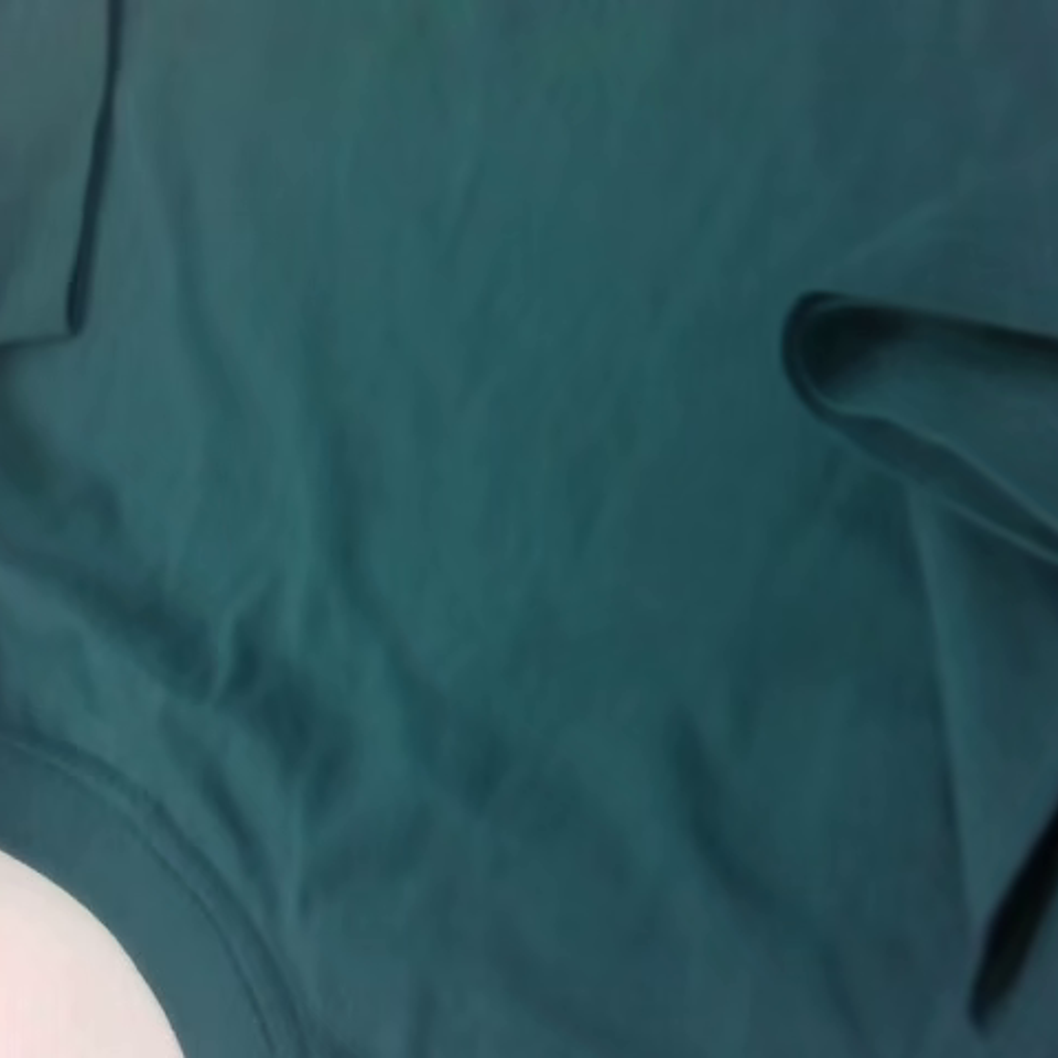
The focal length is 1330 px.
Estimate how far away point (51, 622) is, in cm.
35.0
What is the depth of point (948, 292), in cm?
23.5
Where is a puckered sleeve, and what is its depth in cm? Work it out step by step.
Location: (988, 419)
Opposite edges: (995, 173), (995, 977)
Size in pixels = 977 - 173 = 804 px
Physical size ≈ 13.6 cm
Depth = focal length * physical size / size in pixels = 1330 * 13.6 / 804 = 22.5 cm
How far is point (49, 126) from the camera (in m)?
0.410
